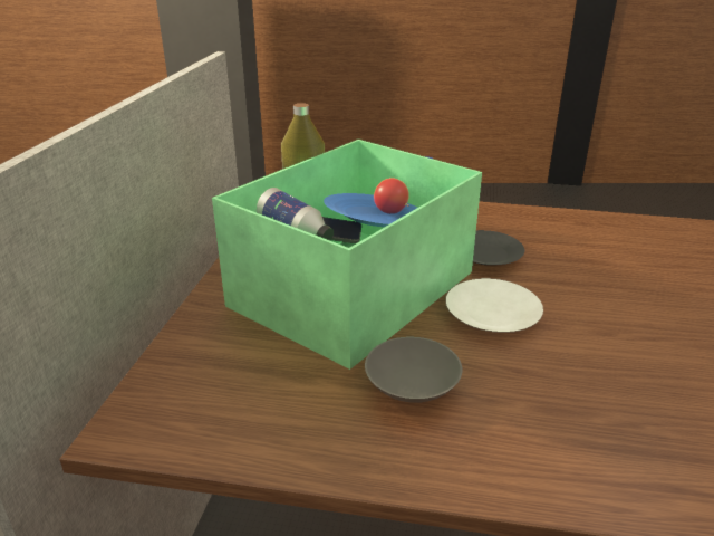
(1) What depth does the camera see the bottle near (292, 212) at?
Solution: Approx. 1054 millimetres.
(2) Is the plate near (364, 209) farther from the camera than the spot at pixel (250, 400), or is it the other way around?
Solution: The plate near (364, 209).
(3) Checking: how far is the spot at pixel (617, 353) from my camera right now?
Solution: Approx. 1060 millimetres.
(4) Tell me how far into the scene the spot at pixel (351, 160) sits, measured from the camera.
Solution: Approx. 1347 millimetres.
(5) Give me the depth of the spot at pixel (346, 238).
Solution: Approx. 1113 millimetres.
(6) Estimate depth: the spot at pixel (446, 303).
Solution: Approx. 1159 millimetres.
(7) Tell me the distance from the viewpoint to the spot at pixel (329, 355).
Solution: Approx. 1046 millimetres.
